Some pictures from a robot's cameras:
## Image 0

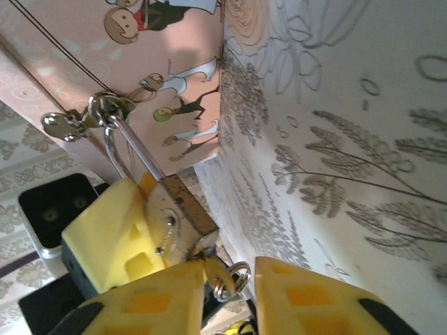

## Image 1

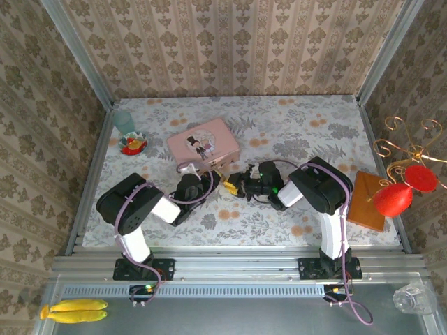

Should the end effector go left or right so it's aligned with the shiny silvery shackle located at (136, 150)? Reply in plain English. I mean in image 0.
Horizontally, the shiny silvery shackle located at (136, 150) is offset from the gripper to the left.
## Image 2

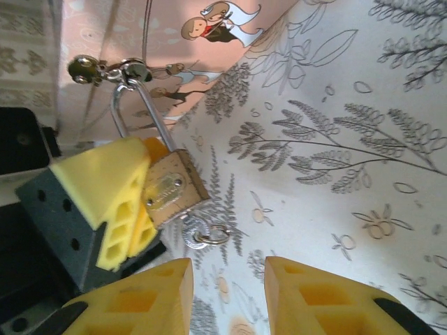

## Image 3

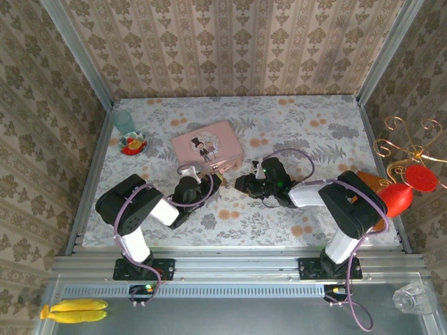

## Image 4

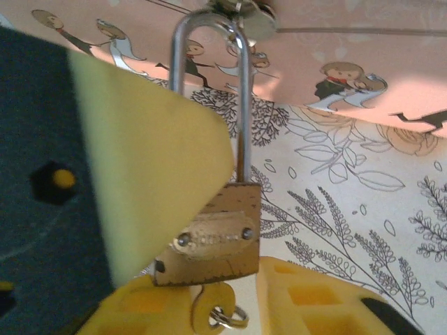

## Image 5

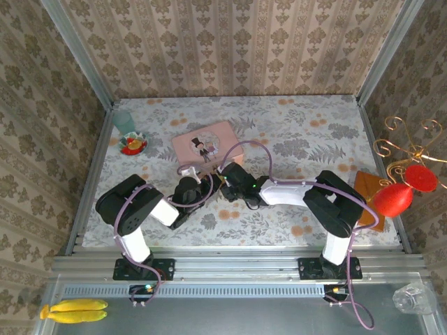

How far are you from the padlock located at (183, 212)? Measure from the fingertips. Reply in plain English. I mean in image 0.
The straight-line distance between the gripper tips and the padlock located at (183, 212) is 27mm.
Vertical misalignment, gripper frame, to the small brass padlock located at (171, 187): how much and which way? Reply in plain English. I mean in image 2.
In the gripper's frame, the small brass padlock located at (171, 187) sits relative to its pointing line, up or down, at 15mm up.
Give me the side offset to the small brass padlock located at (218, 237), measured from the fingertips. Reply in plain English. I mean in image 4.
To be in line with the small brass padlock located at (218, 237), the fingertips should slide 3mm left.
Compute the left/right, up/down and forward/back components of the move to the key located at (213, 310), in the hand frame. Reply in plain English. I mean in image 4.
The displacement from the fingertips to the key located at (213, 310) in the end-effector frame is 5mm left, 7mm down and 10mm back.
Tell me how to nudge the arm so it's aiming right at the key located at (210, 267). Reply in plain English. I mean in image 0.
The end effector points straight at the key located at (210, 267) after shifting 6mm left and 6mm up.
